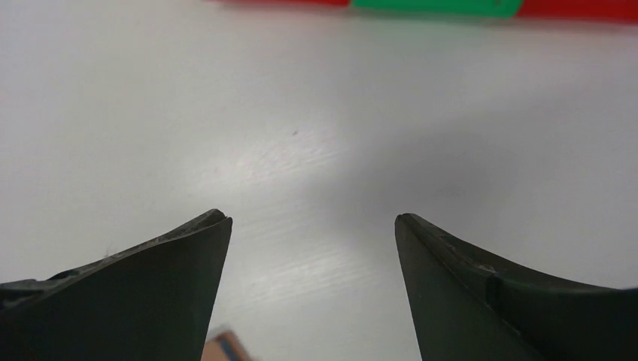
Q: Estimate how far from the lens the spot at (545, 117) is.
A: 269 mm
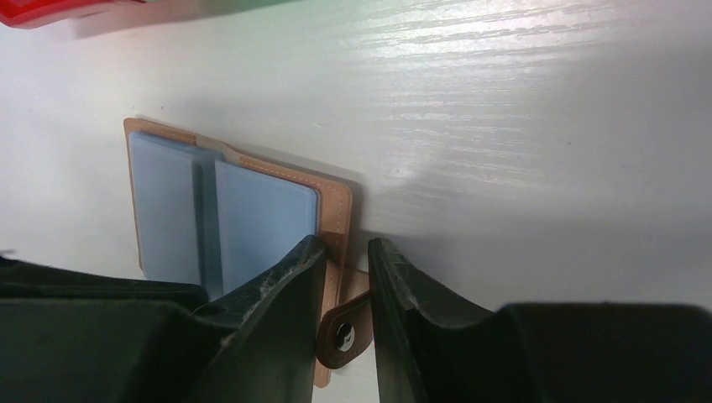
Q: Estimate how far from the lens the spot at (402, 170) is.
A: 138 mm
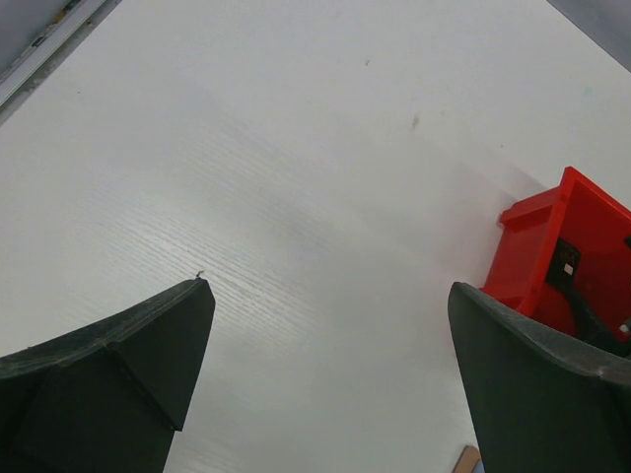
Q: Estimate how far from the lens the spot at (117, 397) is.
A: 92 mm
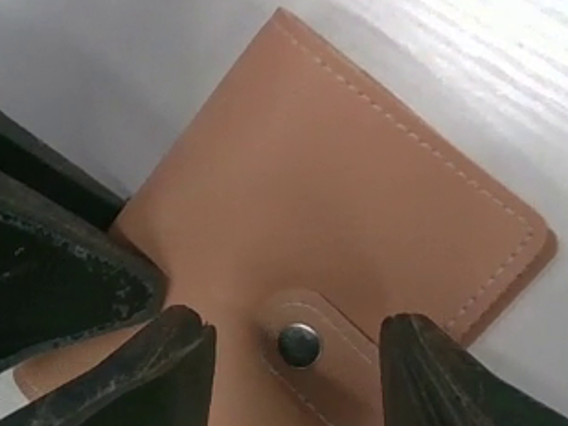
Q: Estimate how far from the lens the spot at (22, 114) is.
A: 207 mm
